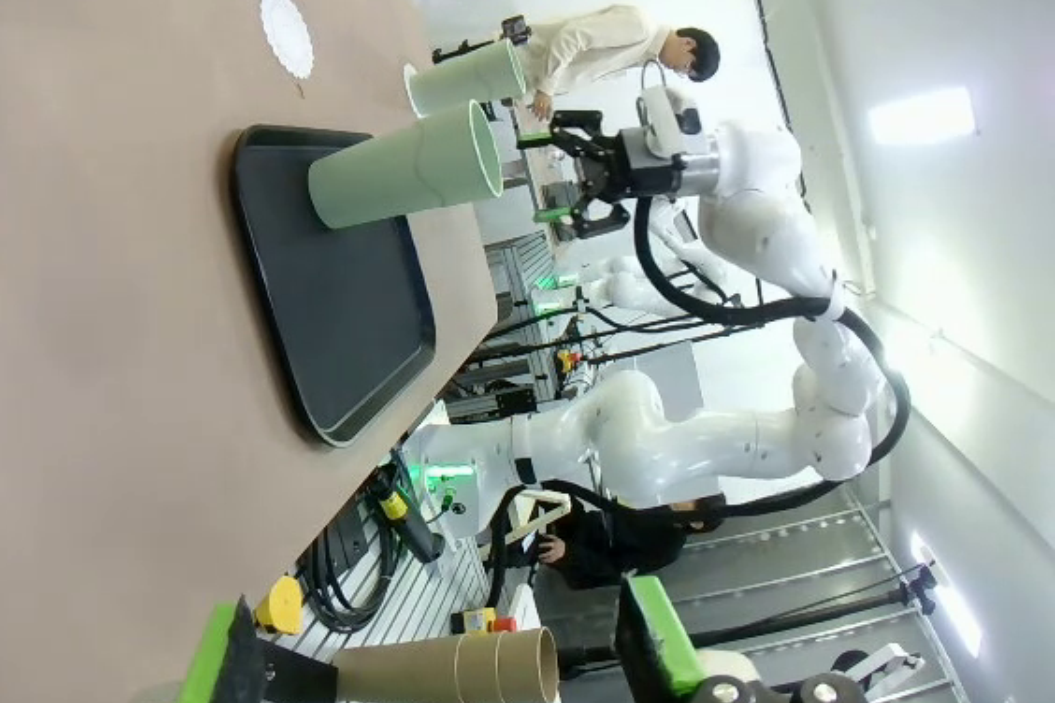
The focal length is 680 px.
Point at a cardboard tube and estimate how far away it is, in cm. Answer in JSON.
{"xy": [528, 675], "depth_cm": 63.5}
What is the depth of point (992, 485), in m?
2.512
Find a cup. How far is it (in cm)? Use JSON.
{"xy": [442, 161], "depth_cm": 51.8}
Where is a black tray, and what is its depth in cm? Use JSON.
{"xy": [346, 301], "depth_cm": 61.8}
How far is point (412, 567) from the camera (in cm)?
97.2
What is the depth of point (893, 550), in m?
3.535
